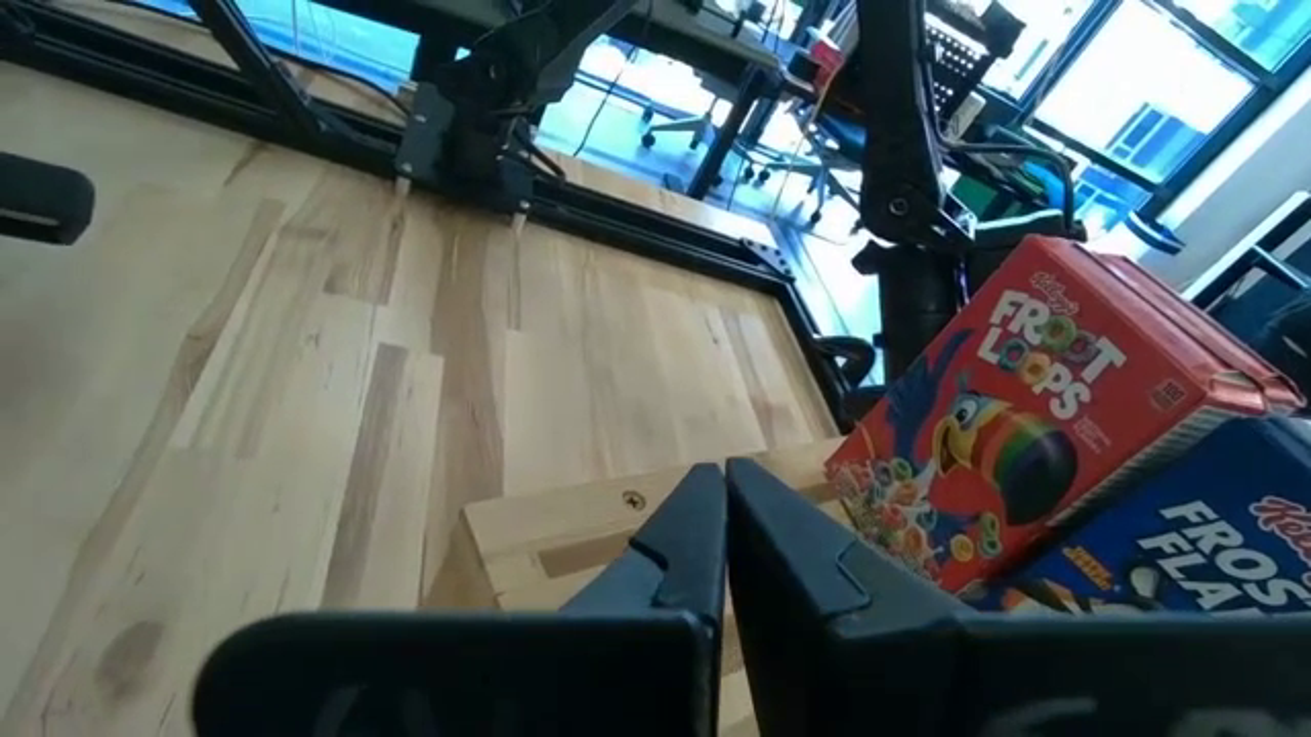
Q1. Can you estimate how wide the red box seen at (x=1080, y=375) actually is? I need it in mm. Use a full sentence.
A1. The red box seen at (x=1080, y=375) is roughly 71 millimetres across.

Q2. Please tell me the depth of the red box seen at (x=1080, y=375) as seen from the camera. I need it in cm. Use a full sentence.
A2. The range from the camera to the red box seen at (x=1080, y=375) is 19.1 centimetres.

